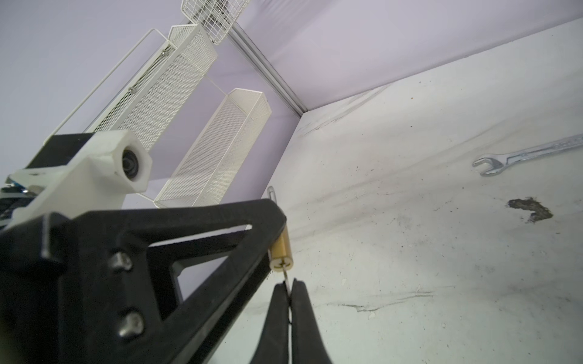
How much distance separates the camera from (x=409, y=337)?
22.6 cm

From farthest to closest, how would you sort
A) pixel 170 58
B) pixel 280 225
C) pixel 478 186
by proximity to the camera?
pixel 170 58
pixel 478 186
pixel 280 225

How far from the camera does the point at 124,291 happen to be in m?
0.066

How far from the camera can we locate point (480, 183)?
0.835 ft

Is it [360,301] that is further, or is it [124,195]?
[360,301]

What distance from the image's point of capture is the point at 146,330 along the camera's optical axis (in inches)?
2.56

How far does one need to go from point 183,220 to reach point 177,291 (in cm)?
4.1

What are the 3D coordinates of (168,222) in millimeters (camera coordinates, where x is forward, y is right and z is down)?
(86, -50, 18)

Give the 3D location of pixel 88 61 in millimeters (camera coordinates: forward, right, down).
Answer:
(412, -404, -217)

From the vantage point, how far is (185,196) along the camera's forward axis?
50.5cm

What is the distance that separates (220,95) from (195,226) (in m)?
0.556

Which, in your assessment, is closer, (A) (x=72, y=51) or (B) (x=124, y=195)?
(B) (x=124, y=195)

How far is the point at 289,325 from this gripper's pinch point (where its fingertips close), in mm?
24

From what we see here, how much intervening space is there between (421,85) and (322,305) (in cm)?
42.5

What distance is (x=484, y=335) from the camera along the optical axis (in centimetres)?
19.1

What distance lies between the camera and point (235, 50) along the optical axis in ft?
1.996

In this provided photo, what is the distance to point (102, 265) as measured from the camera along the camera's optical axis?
0.225 ft

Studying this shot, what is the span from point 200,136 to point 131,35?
0.241 m

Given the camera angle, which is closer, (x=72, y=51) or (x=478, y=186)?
(x=478, y=186)

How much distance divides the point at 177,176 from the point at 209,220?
472 millimetres

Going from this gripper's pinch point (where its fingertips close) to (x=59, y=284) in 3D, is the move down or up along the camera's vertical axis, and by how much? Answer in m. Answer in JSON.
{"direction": "up", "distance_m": 0.019}

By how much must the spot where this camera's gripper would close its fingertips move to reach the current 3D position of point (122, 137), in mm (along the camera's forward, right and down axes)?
(30, -100, -73)

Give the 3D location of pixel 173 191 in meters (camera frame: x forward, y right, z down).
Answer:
(0.493, -0.276, 0.036)

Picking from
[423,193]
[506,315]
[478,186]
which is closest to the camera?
[506,315]

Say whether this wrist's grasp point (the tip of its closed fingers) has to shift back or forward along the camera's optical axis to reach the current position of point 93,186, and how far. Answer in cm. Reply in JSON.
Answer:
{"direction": "forward", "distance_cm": 1.9}

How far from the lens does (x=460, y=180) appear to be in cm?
27.1

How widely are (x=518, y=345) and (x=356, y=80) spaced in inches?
21.04
